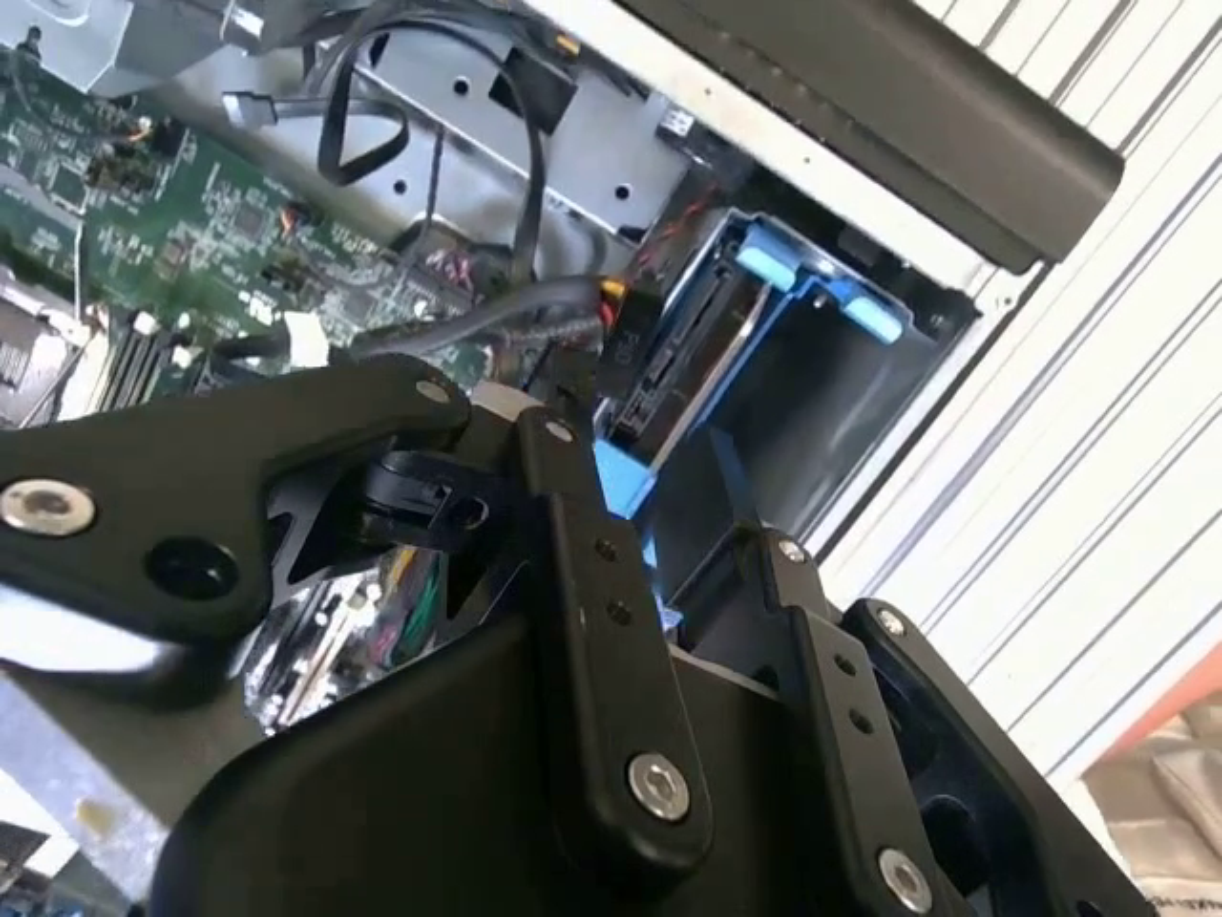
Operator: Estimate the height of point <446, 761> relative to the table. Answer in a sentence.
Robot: Relative to the table, the height of point <446, 761> is 30.4 cm.
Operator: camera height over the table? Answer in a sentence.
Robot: The lens's height over the table is 35.7 cm.
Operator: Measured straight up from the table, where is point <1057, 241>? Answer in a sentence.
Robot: Measured up from the table, point <1057, 241> is at 17.1 cm.
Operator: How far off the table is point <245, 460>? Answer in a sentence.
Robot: Measured up from the table, point <245, 460> is at 28.3 cm.
